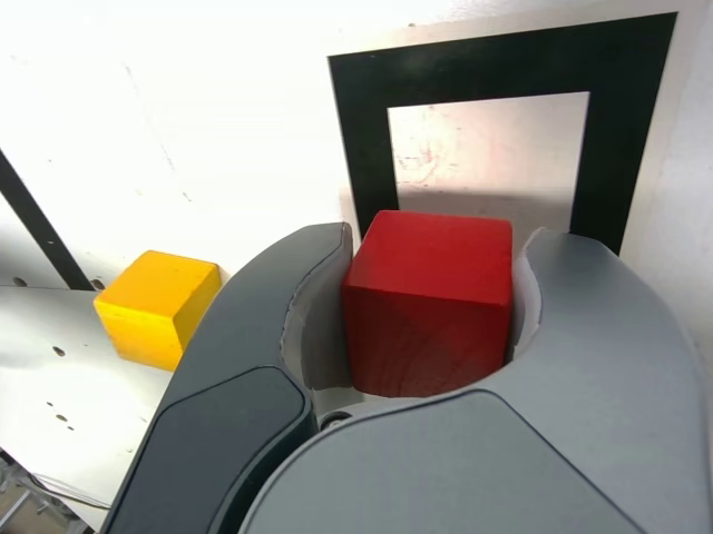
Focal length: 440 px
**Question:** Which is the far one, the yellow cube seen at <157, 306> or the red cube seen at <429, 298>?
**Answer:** The yellow cube

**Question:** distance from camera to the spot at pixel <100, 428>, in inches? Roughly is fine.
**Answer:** Approximately 15 inches

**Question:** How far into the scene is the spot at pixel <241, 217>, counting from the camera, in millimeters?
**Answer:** Approximately 192 millimeters

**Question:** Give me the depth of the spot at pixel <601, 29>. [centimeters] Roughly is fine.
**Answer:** Approximately 12 centimeters

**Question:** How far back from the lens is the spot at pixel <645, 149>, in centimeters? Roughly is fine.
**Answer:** Approximately 13 centimeters

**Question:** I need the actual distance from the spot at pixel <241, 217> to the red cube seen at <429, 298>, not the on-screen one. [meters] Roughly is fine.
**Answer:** Approximately 0.12 meters

